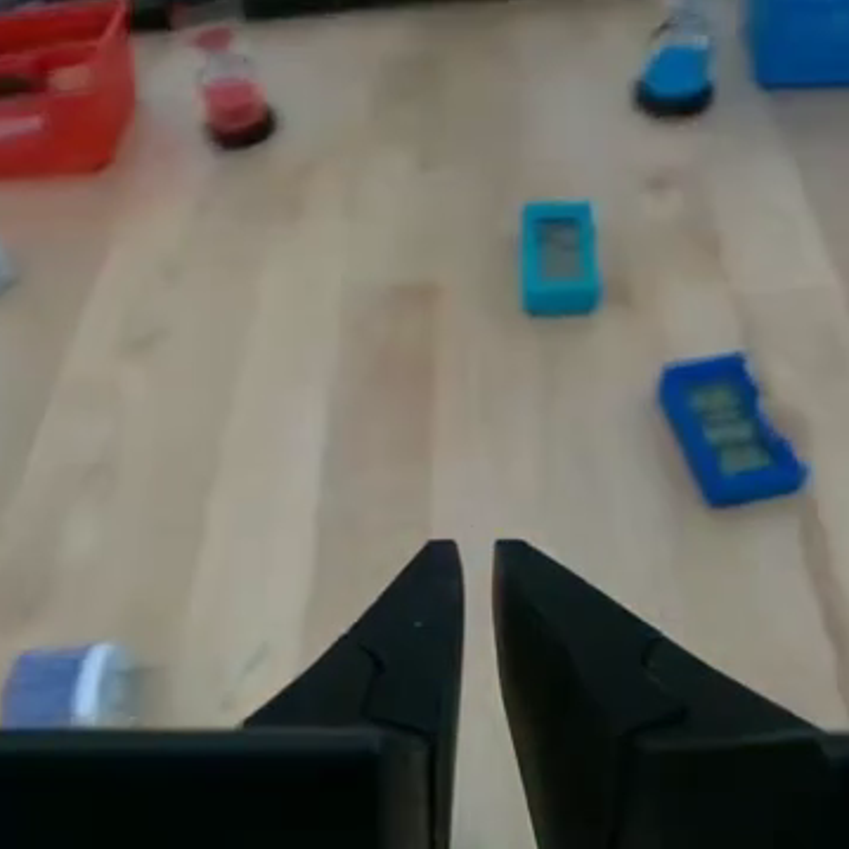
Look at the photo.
Based on the photo, is the blue clock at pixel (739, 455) too wide to grip with fingers that open to 0.09 m? no
Answer up or down. In the frame, which way is the blue basket at pixel (824, 41) from the blue clock? up
